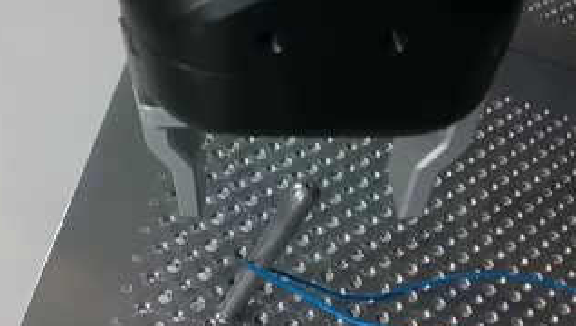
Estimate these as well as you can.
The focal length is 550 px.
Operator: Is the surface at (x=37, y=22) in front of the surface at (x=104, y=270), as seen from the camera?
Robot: nope
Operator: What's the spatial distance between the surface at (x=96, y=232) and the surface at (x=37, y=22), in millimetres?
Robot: approx 180 mm
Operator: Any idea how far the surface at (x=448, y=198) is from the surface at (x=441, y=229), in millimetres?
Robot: My estimate is 31 mm.
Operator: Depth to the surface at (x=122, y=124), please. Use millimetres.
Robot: It's roughly 382 mm from the lens.
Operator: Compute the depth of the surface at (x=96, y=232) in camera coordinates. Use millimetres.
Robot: The surface at (x=96, y=232) sits about 336 mm away.
